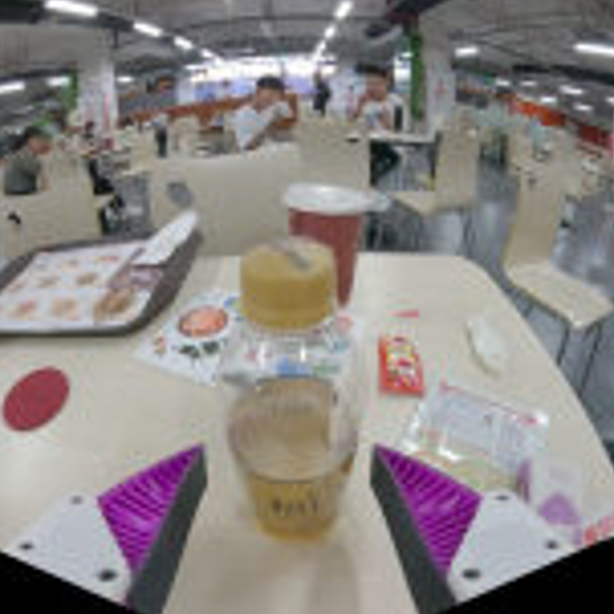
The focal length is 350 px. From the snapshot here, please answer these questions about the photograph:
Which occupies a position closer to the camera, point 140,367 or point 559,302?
point 140,367

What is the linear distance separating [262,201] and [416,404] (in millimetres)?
590

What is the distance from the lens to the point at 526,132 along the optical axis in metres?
5.09

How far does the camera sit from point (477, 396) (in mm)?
286

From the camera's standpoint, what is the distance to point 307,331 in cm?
11.2

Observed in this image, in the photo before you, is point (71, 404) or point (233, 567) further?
point (71, 404)

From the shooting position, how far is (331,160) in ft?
5.10

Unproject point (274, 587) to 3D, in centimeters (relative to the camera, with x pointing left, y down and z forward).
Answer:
(1.7, 16.6, 16.0)

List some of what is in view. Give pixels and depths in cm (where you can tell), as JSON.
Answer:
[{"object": "red disc", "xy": [34, 400], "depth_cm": 27.2}, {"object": "red cup", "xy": [327, 233], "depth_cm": 35.2}, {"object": "clear plastic bottle", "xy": [290, 416]}, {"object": "cream table", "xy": [290, 583], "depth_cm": 16.3}, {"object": "tray", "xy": [79, 286], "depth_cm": 44.6}]

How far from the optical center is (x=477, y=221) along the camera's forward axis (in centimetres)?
304.6

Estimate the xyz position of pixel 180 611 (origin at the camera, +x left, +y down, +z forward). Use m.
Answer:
(0.072, 0.181, 0.139)

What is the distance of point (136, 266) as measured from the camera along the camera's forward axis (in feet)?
1.61

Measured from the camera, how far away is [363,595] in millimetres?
154

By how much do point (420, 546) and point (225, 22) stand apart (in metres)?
7.62

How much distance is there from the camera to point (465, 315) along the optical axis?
0.40 metres

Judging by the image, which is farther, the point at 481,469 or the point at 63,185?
the point at 63,185

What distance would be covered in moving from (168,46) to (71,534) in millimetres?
8278

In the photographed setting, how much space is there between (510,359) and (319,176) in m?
1.43
